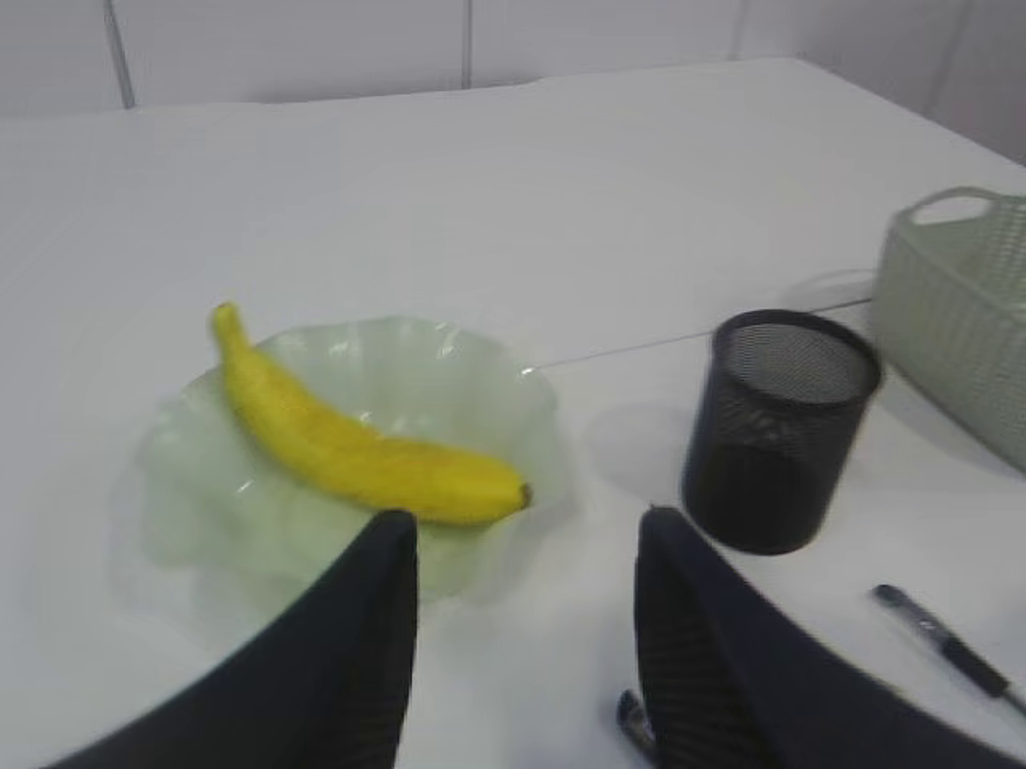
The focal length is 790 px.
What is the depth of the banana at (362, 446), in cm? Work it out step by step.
True size: about 16.6 cm
Edge pixels: (223, 365), (490, 521)
Size in the image = sqrt((490 - 223)^2 + (521 - 365)^2) = 309 px
Depth = focal length * true size / size in the image = 790 * 16.6 / 309 = 42.4 cm
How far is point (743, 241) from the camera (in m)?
0.705
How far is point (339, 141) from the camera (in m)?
0.872
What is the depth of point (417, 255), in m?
0.671
